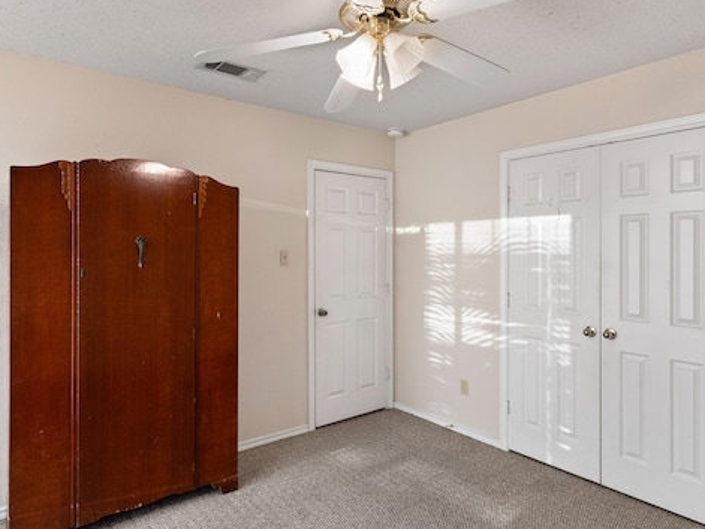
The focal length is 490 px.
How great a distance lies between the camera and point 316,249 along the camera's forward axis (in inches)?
146

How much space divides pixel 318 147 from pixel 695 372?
2.76 m

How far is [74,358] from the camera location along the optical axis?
88.9 inches

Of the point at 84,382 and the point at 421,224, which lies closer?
the point at 84,382

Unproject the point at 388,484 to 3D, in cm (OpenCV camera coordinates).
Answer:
(21, 129, 285)

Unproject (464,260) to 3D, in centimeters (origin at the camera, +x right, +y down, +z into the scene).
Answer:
(84, -3, 365)

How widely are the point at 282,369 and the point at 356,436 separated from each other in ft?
2.44

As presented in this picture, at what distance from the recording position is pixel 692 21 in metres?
2.14

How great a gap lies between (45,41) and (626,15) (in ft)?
8.80

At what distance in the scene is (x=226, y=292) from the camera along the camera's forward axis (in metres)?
2.72

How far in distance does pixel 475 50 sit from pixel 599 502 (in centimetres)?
250

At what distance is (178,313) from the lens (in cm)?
255

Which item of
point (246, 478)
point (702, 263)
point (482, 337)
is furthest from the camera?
point (482, 337)

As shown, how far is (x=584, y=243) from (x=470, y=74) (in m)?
1.53

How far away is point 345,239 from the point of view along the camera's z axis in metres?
3.89

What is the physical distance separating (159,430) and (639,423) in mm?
2600

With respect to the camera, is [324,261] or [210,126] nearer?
[210,126]

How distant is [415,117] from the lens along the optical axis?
3.62 m

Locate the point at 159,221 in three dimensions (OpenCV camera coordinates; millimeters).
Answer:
(-984, -222, 2473)

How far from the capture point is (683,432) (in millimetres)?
2537

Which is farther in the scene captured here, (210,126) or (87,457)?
(210,126)

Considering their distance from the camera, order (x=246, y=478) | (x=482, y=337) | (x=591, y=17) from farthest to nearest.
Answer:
(x=482, y=337) > (x=246, y=478) > (x=591, y=17)

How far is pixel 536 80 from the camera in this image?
2.86m
